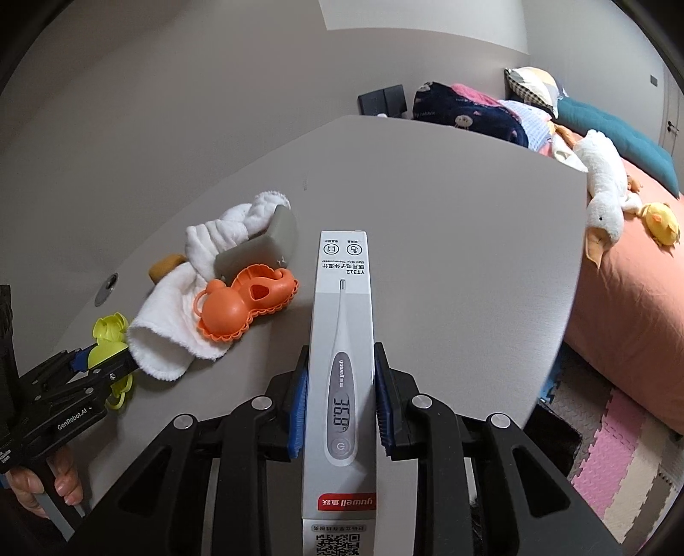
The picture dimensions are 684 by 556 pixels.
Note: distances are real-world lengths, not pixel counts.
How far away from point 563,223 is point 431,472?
26.3cm

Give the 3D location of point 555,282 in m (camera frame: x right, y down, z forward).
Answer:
(0.163, -0.004, 0.153)

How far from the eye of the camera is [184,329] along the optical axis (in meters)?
0.151

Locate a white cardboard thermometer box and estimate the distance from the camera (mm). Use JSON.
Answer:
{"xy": [342, 299], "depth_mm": 117}

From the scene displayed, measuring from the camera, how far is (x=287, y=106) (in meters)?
0.401

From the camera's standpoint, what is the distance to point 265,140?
0.413 m

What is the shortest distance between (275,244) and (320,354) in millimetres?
120

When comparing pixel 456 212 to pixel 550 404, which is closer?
pixel 456 212

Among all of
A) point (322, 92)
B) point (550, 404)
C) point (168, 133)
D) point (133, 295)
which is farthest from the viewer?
point (550, 404)

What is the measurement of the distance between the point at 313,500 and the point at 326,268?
102mm

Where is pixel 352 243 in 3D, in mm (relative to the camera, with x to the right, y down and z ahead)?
(5, -23, 138)

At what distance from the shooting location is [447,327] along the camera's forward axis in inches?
6.11

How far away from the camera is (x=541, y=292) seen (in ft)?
0.499

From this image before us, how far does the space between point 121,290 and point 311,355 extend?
34.0 centimetres

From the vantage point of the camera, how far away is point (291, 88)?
0.382 m

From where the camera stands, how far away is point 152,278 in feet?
0.714

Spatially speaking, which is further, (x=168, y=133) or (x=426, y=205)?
(x=168, y=133)

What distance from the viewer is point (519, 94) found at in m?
1.049
